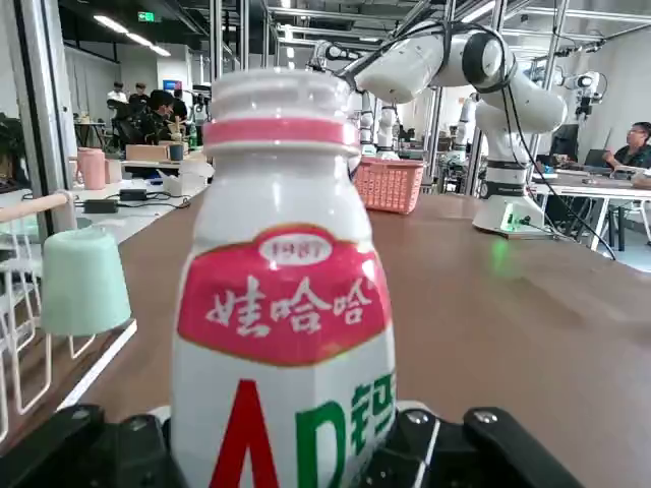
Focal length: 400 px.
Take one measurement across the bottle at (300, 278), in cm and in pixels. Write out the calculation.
Actual size: about 4.8 cm
Edges: (180, 278), (385, 278)
Apparent size = 385 - 180 = 205 px
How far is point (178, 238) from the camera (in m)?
0.920
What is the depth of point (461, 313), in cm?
62.4
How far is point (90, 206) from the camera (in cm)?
115.2
